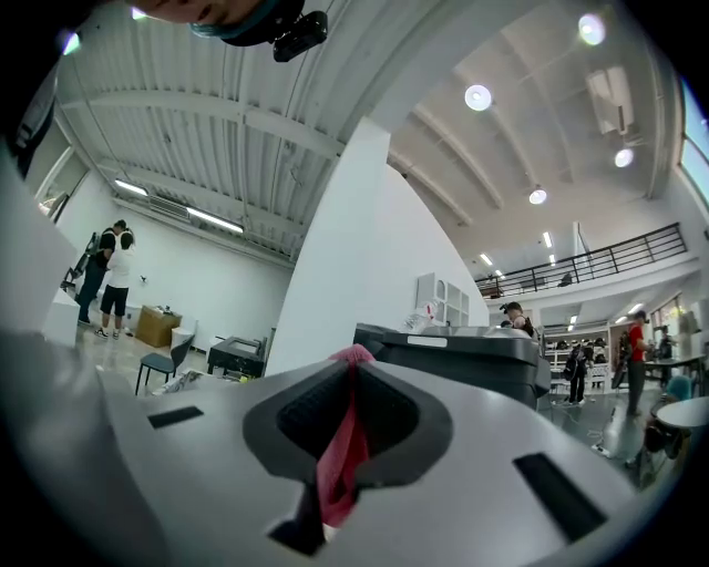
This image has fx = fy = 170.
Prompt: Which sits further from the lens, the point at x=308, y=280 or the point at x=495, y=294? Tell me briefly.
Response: The point at x=495, y=294 is deeper.

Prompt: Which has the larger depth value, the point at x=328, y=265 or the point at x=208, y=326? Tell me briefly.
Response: The point at x=208, y=326 is further away.

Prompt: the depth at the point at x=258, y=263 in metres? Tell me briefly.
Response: 3.61 meters, roughly.

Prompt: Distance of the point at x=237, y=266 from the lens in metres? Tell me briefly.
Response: Maybe 3.36 meters.

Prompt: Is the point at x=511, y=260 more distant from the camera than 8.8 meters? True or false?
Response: False

